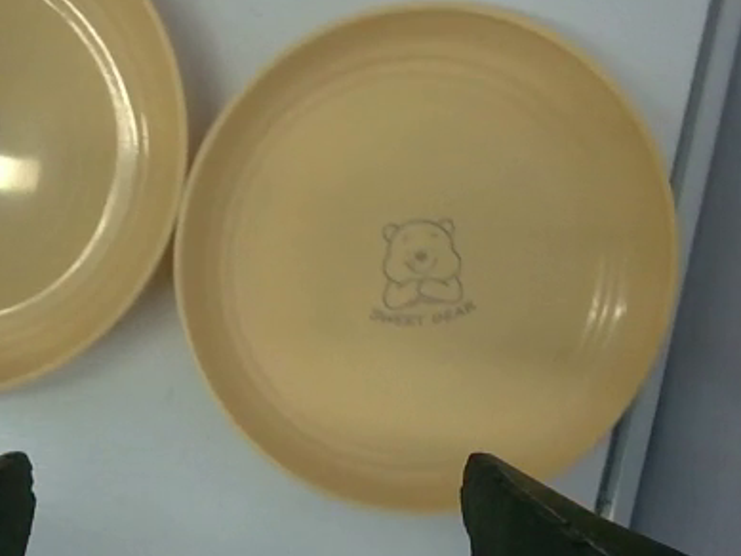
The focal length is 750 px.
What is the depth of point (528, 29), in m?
0.28
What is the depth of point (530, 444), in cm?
32.2
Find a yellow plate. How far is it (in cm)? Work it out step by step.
Pixel: (427, 250)
Endpoints: (191, 337), (665, 173)
Apparent span = sqrt((665 - 191)^2 + (337 - 173)^2) = 502 px
Physical span: about 19.8 cm
Depth = focal length * physical span / apparent span = 750 * 19.8 / 502 = 29.6 cm
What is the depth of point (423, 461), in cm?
32.5
